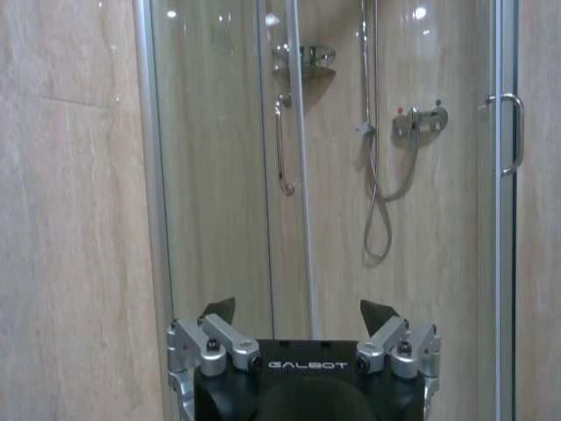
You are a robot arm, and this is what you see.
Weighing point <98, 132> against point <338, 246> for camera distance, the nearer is point <98, 132>.
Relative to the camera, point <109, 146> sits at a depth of 72.6 cm.
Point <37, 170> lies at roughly 60.7 cm from the camera.
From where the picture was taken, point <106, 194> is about 71.8 cm away.
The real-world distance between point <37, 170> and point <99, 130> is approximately 15.0 cm.
